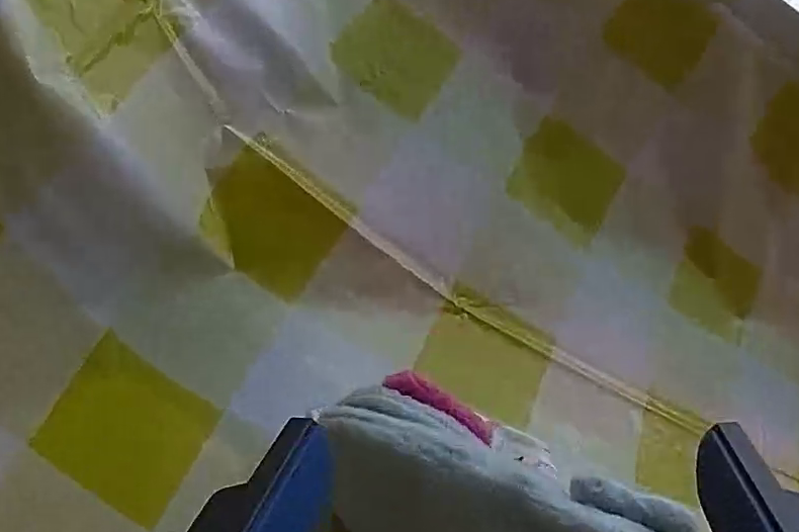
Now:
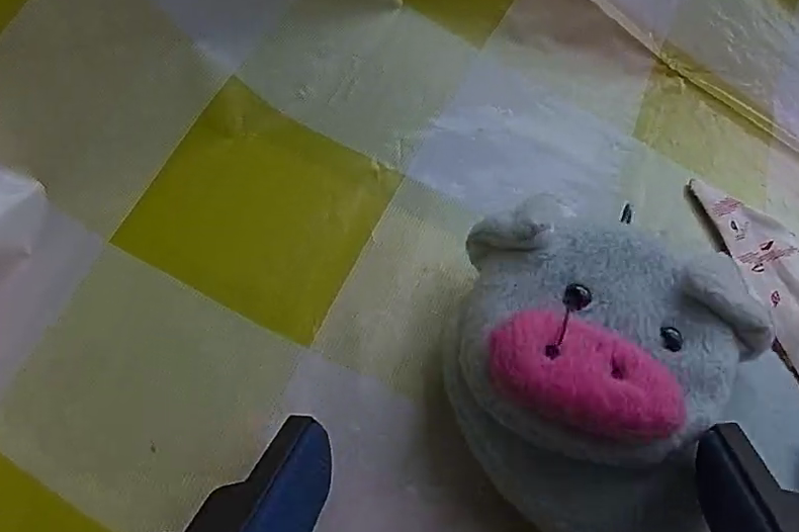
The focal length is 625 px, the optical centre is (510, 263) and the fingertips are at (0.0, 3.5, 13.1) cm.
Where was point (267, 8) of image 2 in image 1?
[129, 279]
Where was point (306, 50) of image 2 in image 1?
[160, 310]
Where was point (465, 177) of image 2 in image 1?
[271, 410]
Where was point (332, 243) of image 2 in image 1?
[172, 458]
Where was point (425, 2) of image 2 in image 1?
[251, 265]
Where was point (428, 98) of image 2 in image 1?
[249, 347]
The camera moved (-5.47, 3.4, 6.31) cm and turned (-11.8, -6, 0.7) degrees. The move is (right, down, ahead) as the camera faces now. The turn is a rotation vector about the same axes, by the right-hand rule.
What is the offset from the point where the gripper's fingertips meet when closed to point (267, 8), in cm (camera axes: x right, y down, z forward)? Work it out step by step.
In image 1: (129, 279)
Lens distortion: too large to triangulate
Estimated depth ≈ 15.2 cm
Right of the camera ≈ -6.7 cm
Down from the camera ≈ -7.0 cm
Offset = (right, down, depth) - fingertips = (-6.7, -7.0, 15.2) - (0.0, 3.5, 13.1) = (-6.7, -10.5, 2.1) cm
Is that point where the fingertips would close? no
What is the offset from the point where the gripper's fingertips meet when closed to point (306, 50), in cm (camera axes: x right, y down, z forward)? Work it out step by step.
In image 1: (160, 310)
Lens distortion: too large to triangulate
Estimated depth ≈ 16.2 cm
Right of the camera ≈ -5.7 cm
Down from the camera ≈ -6.0 cm
Offset = (right, down, depth) - fingertips = (-5.7, -6.0, 16.2) - (0.0, 3.5, 13.1) = (-5.7, -9.5, 3.1) cm
Is that point where the fingertips would close? no
